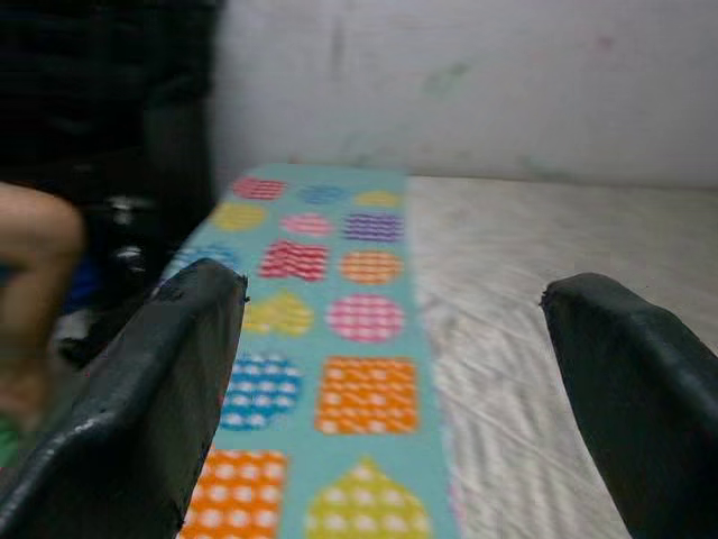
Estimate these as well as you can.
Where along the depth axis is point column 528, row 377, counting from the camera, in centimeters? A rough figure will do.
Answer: 66
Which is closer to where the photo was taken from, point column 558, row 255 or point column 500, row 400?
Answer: point column 500, row 400
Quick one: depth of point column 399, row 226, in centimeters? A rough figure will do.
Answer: 108
